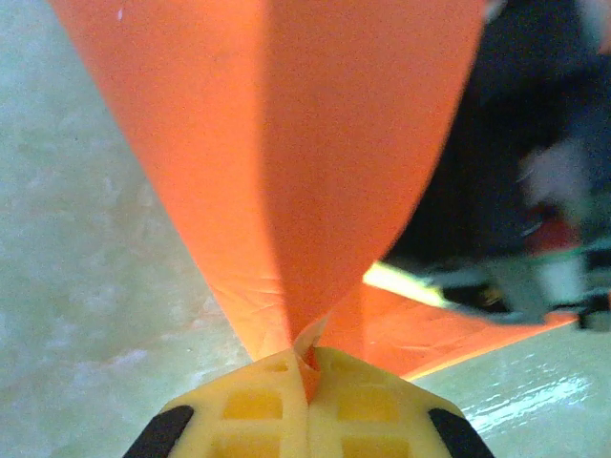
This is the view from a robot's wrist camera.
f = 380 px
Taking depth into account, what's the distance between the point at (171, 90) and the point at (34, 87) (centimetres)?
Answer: They're about 7.0cm apart.
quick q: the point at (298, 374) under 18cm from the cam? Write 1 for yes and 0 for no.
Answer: 1
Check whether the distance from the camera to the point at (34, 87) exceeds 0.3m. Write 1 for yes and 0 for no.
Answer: 0
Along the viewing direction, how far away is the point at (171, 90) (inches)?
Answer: Approximately 7.2in.
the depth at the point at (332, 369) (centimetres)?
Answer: Depth: 7.9cm.
